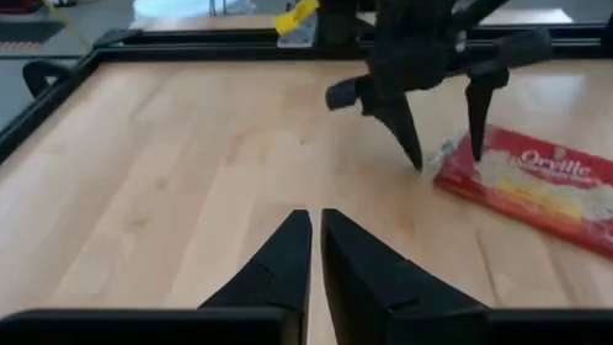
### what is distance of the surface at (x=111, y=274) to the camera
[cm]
roughly 31.1 cm

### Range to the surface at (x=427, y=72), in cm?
roughly 28.8 cm

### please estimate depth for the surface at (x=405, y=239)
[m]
roughly 0.330 m

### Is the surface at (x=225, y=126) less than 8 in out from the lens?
no

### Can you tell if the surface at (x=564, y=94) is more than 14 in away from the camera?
yes

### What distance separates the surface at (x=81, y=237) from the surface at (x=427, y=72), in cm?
roughly 31.7 cm

